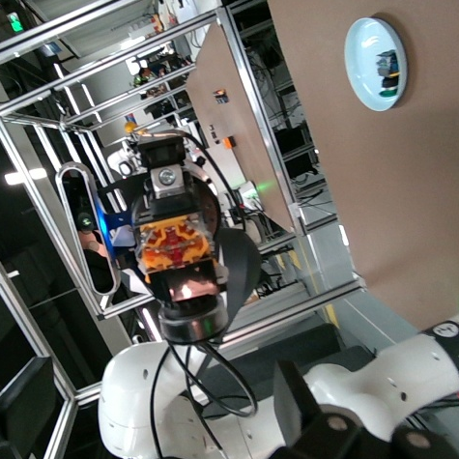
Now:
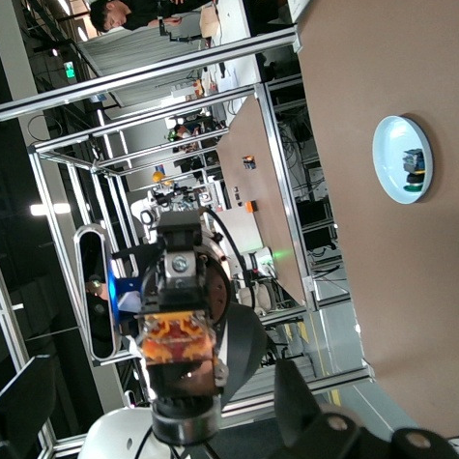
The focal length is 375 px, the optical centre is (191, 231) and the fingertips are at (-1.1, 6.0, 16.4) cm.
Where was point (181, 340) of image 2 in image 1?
[179, 246]
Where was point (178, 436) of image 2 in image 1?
[188, 335]
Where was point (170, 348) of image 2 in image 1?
[169, 254]
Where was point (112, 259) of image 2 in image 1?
[98, 196]
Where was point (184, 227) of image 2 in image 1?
[165, 142]
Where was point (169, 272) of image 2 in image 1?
[157, 186]
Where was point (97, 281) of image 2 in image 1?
[86, 219]
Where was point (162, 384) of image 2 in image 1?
[167, 289]
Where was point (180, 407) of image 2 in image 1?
[186, 309]
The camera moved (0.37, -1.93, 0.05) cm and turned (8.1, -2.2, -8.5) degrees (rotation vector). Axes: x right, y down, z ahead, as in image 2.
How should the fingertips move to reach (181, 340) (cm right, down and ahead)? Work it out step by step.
In image 1: (179, 246)
Lens distortion: small
With the camera's turn undone = (179, 246) rotated by (-8.1, 2.2, 8.5) degrees = (187, 299)
Shift in y = 299 - 340 = -41 px
Pixels from centre = 299 - 231 = 68 px
Depth = (focal length × move down - pixels from centre × move ahead) / shift = (375 × (-1.93) - 68 × 0.05) / (-41) = (-723.75 - 3.4) / (-41) = -727.15 / (-41) = 17.7 cm
Right of the camera = (x - centre x) × depth / focal length = (181 - 191) × 17.7 / 375 = -0.5 cm
Down from the camera = (y - centre y) × depth / focal length = (340 - 231) × 17.7 / 375 = 5.1 cm
From the fingertips = (right, down, depth) - fingertips = (-0.5, 5.1, 17.7) - (-1.1, 6.0, 16.4) = (0.6, -0.9, 1.3) cm
Between the fingers? maybe
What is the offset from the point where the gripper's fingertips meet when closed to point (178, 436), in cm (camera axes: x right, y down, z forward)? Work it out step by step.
In image 1: (188, 335)
Lens distortion: small
With the camera's turn undone = (188, 335) rotated by (-8.1, 2.2, 8.5) degrees = (182, 394)
Shift in y = 394 - 436 = -42 px
Pixels from centre = 394 - 231 = 163 px
Depth = (focal length × move down - pixels from centre × move ahead) / shift = (375 × (-1.93) - 163 × 0.05) / (-42) = (-723.75 - 8.15) / (-42) = -731.9 / (-42) = 17.4 cm
Right of the camera = (x - centre x) × depth / focal length = (178 - 191) × 17.4 / 375 = -0.6 cm
Down from the camera = (y - centre y) × depth / focal length = (436 - 231) × 17.4 / 375 = 9.5 cm
From the fingertips = (right, down, depth) - fingertips = (-0.6, 9.5, 17.4) - (-1.1, 6.0, 16.4) = (0.5, 3.5, 1.0) cm
Between the fingers? no
